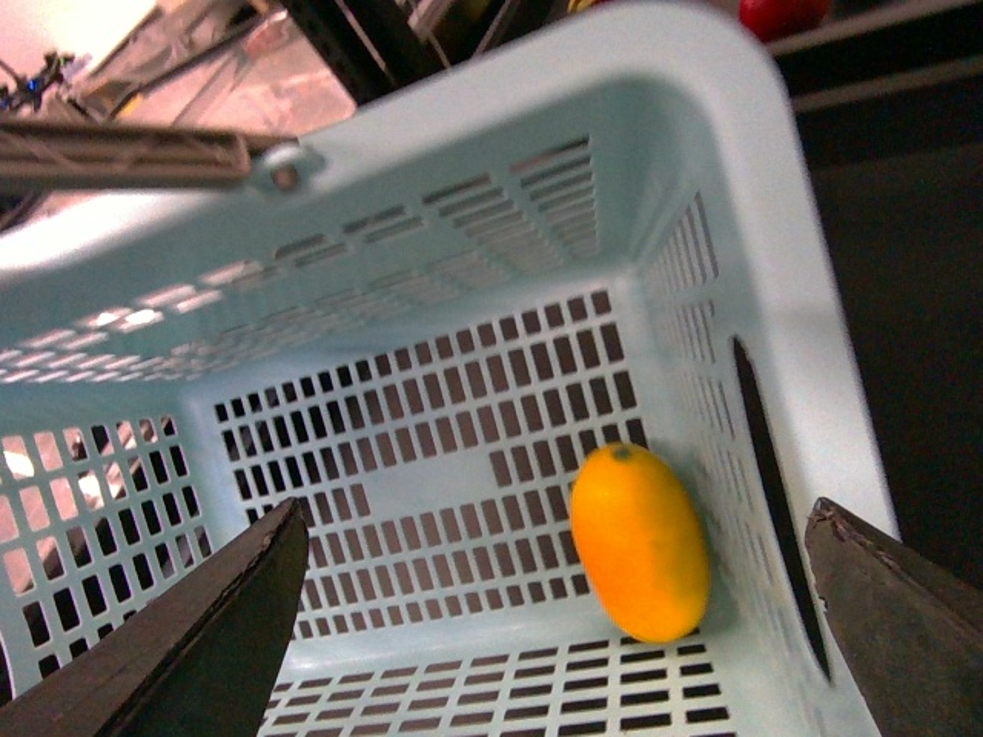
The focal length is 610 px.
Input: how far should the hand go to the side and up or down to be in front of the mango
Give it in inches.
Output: 2.5 inches to the right; 5.9 inches down.
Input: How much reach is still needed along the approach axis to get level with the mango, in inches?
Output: Roughly 5.7 inches.
